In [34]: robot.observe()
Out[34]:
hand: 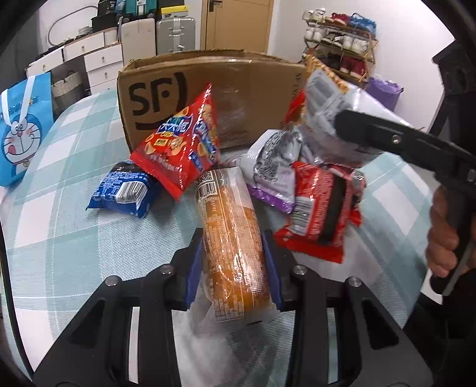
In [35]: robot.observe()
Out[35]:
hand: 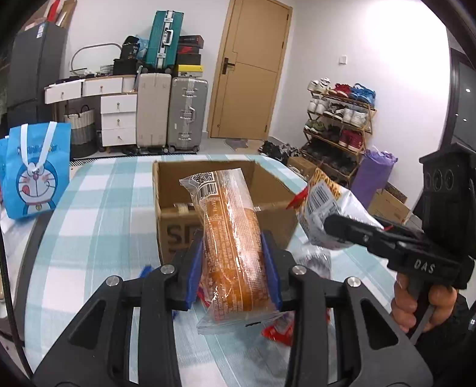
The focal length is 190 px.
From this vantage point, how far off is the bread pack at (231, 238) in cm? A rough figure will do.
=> 12 cm
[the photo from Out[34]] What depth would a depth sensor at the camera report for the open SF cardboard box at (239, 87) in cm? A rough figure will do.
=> 20 cm
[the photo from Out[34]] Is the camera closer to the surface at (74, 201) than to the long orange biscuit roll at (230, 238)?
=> No
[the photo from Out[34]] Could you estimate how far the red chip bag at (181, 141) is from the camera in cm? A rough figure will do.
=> 16 cm
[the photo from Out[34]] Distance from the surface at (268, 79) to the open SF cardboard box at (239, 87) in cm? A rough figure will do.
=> 4 cm
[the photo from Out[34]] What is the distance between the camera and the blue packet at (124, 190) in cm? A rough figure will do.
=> 17 cm
